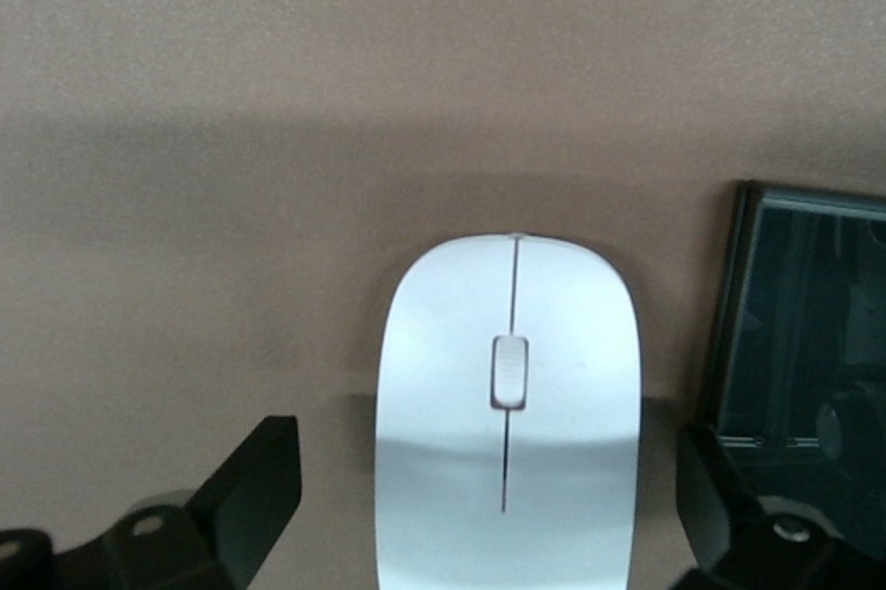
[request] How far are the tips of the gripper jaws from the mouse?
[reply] ~4.4cm
